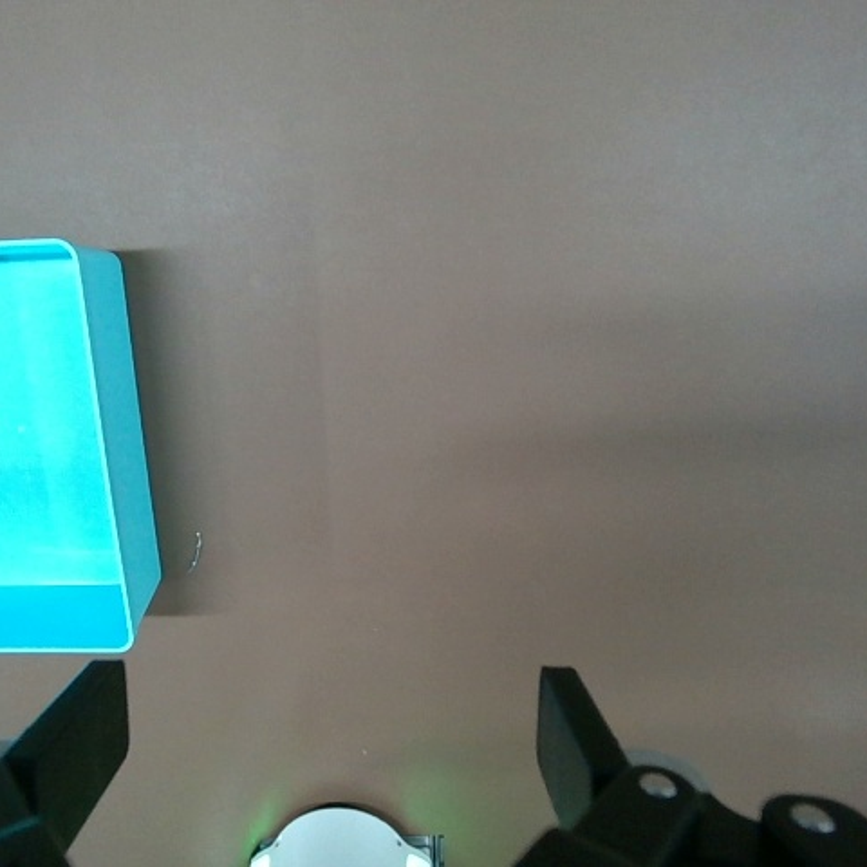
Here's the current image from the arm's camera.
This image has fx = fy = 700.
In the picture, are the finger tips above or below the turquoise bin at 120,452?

below

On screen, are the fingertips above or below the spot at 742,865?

above

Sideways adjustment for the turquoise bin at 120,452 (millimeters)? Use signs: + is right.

-197

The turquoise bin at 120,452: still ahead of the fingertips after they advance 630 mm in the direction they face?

no

